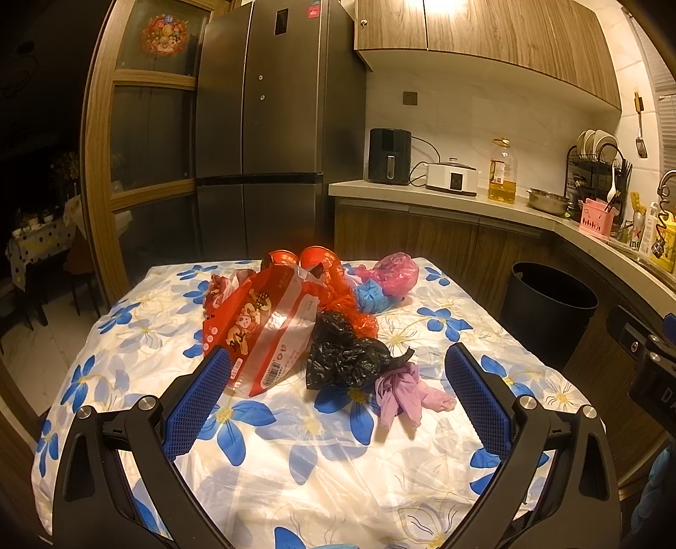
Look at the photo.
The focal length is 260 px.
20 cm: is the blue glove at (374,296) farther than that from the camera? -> yes
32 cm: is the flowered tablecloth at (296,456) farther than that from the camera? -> no
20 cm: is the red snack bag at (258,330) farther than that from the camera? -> yes
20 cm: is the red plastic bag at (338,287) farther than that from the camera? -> yes
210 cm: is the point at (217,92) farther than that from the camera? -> no
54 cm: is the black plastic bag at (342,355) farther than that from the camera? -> no
